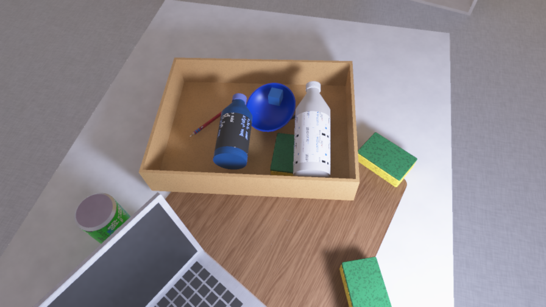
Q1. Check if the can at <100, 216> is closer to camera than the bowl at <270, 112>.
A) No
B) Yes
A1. B

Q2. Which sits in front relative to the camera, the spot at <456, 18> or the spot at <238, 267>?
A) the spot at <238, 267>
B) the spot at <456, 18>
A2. A

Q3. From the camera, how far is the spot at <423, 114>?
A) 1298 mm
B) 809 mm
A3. B

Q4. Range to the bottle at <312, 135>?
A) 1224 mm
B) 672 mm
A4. B

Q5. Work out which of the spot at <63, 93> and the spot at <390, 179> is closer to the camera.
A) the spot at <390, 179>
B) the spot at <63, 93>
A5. A

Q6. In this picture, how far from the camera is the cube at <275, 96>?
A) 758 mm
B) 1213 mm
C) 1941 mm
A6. A

